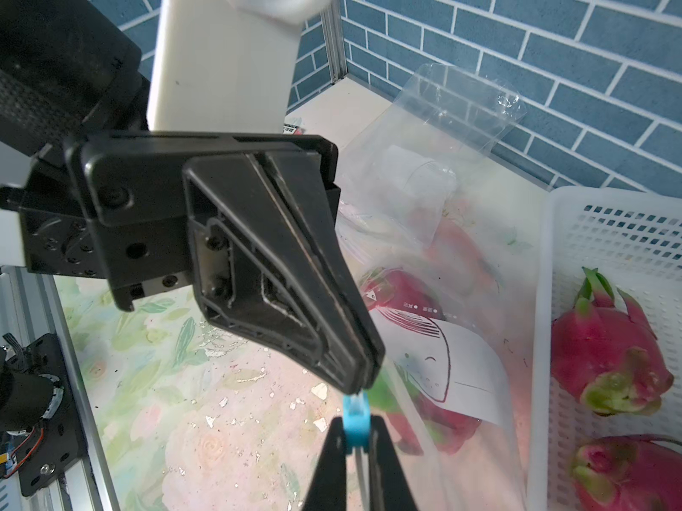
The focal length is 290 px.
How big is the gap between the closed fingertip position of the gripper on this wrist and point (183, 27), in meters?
0.14

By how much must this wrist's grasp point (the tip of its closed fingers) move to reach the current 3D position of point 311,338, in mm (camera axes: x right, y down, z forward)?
(-13, -28, 0)

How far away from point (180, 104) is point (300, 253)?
0.07m

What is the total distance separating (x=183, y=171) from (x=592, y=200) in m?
0.42

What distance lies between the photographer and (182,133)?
0.11 metres

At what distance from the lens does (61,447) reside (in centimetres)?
36.1

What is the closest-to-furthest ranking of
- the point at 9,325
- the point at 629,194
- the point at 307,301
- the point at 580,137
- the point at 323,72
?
the point at 307,301 → the point at 629,194 → the point at 580,137 → the point at 9,325 → the point at 323,72

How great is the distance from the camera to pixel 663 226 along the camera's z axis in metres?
0.32

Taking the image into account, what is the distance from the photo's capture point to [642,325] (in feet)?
0.87

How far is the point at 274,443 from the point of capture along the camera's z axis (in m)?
0.34

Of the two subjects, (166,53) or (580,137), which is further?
(580,137)

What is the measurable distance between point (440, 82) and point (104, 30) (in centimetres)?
54.8

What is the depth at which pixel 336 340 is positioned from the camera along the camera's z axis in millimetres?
79

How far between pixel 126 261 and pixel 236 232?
4.4 cm

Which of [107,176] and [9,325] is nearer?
[107,176]

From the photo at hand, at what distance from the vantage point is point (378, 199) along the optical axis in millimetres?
506

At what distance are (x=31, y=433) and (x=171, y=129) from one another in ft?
1.60

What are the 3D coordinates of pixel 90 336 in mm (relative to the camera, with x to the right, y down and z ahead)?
(-380, 116, 445)

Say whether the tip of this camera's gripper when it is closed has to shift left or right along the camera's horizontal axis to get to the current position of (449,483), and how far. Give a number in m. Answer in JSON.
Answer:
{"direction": "right", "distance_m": 0.112}

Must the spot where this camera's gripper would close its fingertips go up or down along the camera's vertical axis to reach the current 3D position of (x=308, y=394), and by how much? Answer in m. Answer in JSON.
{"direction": "down", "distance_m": 0.112}

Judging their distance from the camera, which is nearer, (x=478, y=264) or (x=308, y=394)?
(x=308, y=394)

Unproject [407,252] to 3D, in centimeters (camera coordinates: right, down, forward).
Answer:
(10.5, -0.3, 44.4)

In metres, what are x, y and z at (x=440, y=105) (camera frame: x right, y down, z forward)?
(0.198, -0.277, 0.573)

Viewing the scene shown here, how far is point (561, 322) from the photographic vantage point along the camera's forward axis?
0.992ft

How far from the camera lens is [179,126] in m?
0.11

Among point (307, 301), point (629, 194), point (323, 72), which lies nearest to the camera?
point (307, 301)

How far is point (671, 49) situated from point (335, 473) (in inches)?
19.35
